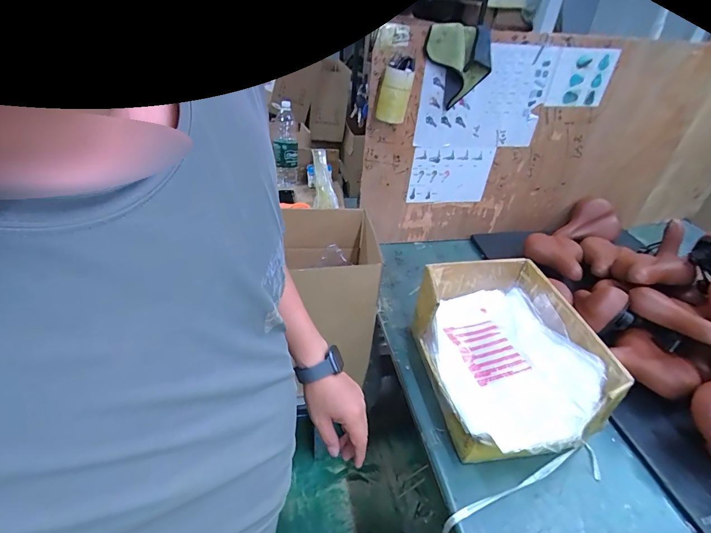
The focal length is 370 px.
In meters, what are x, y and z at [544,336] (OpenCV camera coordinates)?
(0.451, 0.166, 0.889)

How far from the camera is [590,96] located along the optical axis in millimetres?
1224

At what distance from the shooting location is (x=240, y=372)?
28.7cm

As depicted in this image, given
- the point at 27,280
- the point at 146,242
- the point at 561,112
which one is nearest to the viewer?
the point at 27,280

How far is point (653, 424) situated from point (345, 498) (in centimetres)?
97.2

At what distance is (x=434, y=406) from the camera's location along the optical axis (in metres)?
0.858

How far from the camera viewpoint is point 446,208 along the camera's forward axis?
52.89 inches

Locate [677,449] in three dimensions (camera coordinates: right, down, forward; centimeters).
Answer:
(69.3, 39.4, 80.0)

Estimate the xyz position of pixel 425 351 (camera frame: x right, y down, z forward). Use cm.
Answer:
(16.5, 19.9, 87.4)

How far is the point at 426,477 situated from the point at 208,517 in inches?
50.94

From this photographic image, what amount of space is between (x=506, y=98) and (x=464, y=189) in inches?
12.07

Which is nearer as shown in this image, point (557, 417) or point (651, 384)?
point (557, 417)

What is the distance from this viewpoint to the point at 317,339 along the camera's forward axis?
0.561m

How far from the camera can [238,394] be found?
29.0 centimetres

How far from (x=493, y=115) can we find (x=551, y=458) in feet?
3.164

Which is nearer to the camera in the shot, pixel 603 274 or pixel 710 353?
pixel 710 353

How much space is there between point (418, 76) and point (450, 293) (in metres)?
0.631

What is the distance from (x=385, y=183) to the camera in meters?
1.235

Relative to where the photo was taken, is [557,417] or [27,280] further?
[557,417]

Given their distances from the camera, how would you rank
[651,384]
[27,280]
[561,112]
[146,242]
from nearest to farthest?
[27,280] < [146,242] < [651,384] < [561,112]

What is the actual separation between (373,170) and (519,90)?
0.516 m

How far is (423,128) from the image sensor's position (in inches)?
45.79

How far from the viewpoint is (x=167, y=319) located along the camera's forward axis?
210mm
